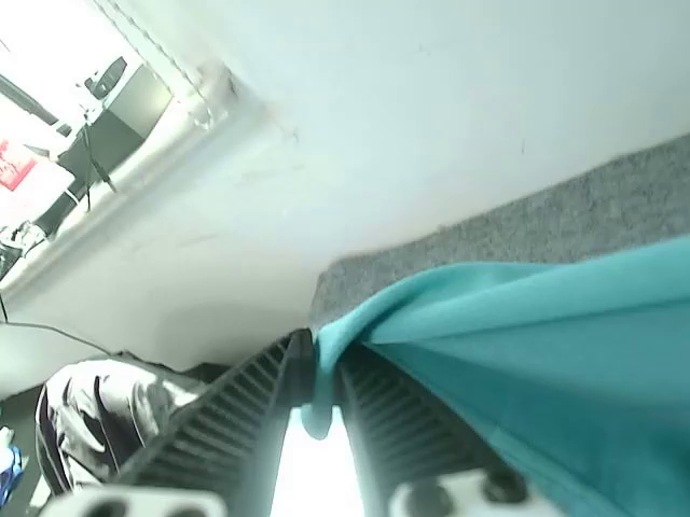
Looking at this photo, would you say point 376,264 is nearer to the camera than point 527,27? Write 1 for yes and 0 for no. 0
Point 561,210 — depth in centimeters? 43
Point 463,498 — depth in centimeters? 7
